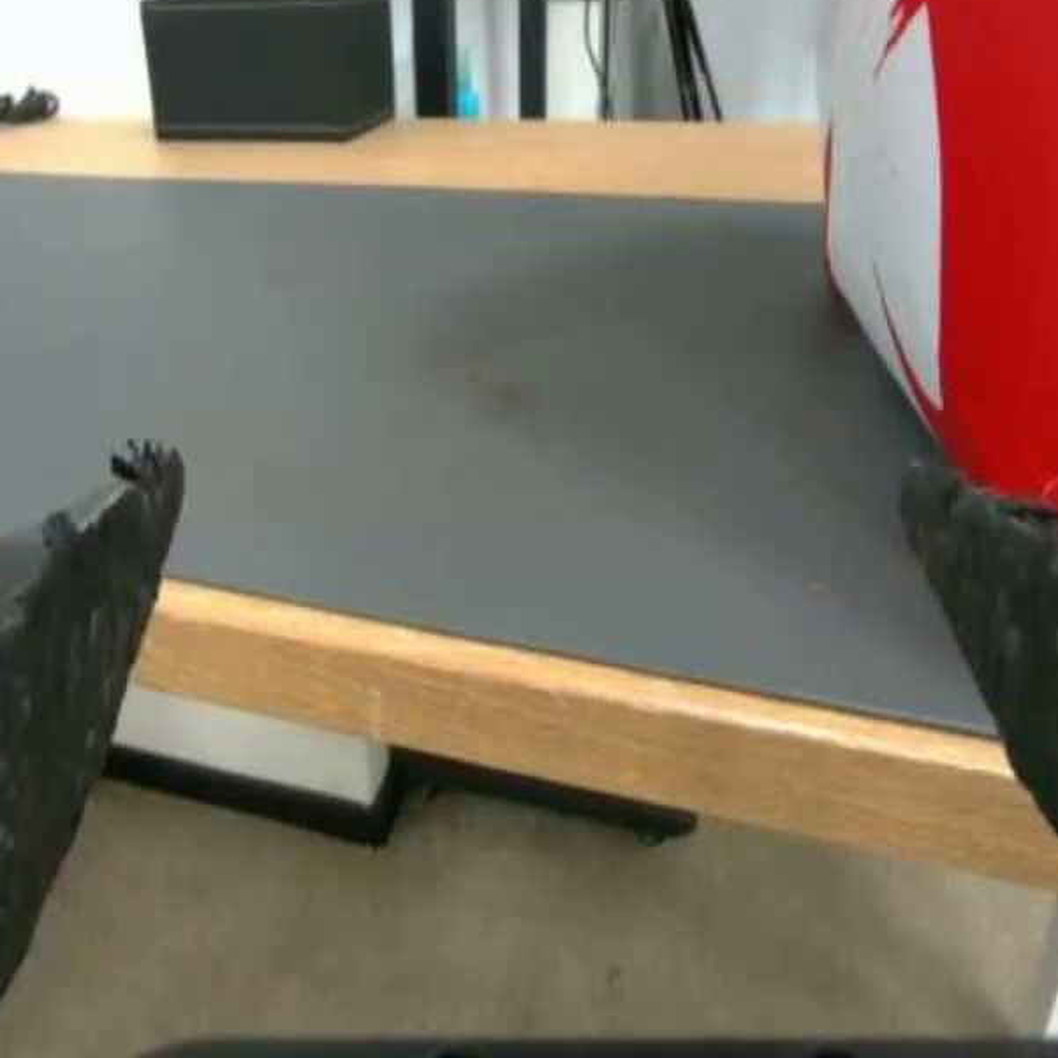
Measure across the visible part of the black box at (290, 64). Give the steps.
Actual size ≈ 22.5 cm
Edge pixels: (147, 72), (392, 60)
Size in pixels = √((392 - 147)² + (72 - 60)²) = 245 px
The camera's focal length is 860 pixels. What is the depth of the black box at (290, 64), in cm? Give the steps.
Distance from the camera = focal length · actual size / size in pixels = 860 · 22.5 / 245 = 79.0 cm
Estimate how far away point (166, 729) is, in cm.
130.6
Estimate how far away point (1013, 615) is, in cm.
10.3
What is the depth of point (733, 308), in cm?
41.1
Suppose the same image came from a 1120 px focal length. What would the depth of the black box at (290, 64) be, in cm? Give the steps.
Distance from the camera = focal length · actual size / size in pixels = 1120 · 22.5 / 245 = 102.9 cm
